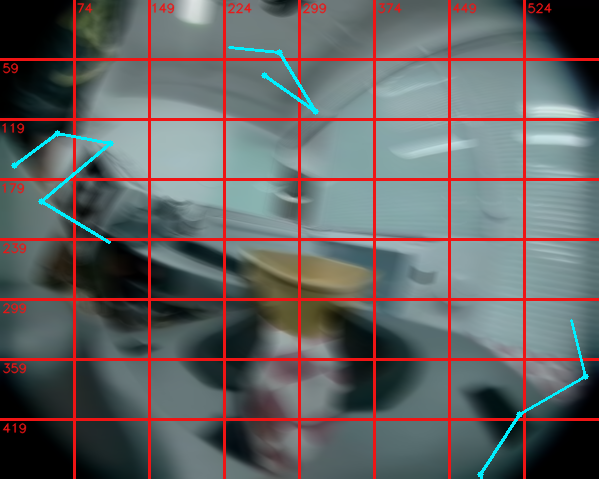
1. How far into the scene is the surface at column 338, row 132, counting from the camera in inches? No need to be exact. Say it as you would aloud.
thirty-nine inches
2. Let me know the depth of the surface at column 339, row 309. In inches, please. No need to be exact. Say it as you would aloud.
three inches
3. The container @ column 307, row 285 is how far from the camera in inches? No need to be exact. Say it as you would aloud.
three inches
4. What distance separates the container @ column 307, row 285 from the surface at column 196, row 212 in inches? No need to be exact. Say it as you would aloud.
thirteen inches
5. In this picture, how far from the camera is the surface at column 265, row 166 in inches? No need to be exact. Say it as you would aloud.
seventy-three inches
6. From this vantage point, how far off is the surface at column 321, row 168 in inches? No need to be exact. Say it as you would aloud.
forty-five inches
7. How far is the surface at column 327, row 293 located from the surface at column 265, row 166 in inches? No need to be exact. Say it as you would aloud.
eighty-three inches
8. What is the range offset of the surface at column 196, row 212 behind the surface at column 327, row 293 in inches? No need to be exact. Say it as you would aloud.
eight inches
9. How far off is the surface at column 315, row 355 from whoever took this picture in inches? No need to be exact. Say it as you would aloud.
nine inches
